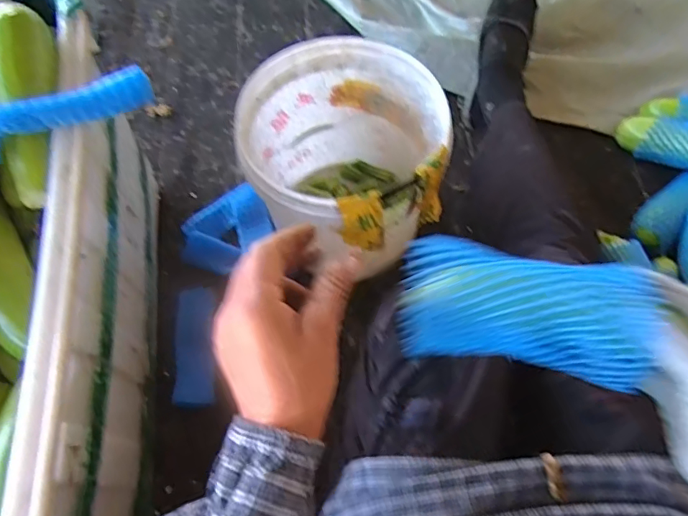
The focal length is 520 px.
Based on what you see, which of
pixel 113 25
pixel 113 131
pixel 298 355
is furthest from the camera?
pixel 113 25

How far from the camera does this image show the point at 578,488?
1.383ft

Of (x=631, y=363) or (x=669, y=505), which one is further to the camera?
(x=669, y=505)

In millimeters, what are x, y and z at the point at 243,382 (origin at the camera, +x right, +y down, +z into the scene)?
(-65, 81, 338)

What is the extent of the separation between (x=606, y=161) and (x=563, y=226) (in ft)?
1.128

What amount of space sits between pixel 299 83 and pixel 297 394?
52.2cm

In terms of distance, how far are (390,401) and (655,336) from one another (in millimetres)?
212

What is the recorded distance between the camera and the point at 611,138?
35.36 inches

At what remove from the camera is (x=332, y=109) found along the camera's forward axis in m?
0.783

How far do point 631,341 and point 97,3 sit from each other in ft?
3.821

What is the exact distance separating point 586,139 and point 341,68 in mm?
471

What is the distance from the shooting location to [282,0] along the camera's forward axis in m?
1.083

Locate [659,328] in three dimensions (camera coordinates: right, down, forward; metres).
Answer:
(0.209, 0.047, 0.342)

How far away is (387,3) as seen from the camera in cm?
106.7

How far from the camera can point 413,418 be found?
44.4 cm

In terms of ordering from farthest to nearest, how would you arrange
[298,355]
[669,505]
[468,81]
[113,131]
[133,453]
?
[468,81], [113,131], [133,453], [669,505], [298,355]

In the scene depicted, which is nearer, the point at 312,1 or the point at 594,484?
the point at 594,484

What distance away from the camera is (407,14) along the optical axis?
1.051 meters

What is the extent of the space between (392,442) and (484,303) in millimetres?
153

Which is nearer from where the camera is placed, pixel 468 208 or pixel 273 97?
pixel 273 97

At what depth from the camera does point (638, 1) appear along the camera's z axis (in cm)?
100.1

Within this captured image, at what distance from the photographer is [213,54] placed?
1026 mm

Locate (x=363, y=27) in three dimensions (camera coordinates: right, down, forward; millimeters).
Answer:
(37, -442, 999)
